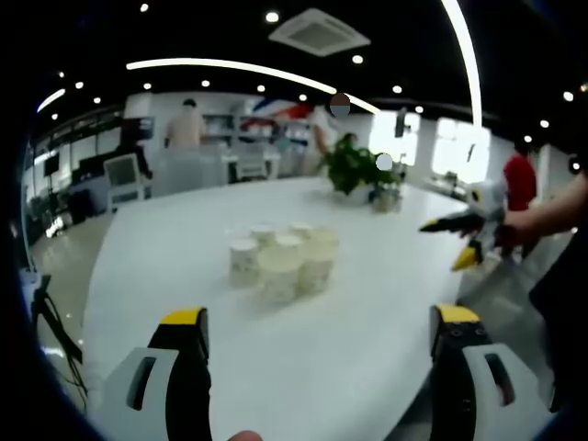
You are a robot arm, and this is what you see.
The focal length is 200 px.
Any idea how far the green plant @ [352, 165] is from the cup @ [280, 264], in centimetres? Answer in JSON. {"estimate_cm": 62}
Could a parallel gripper set to 10 centimeters close around the cup @ [280, 264]? Answer in JSON. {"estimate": true}
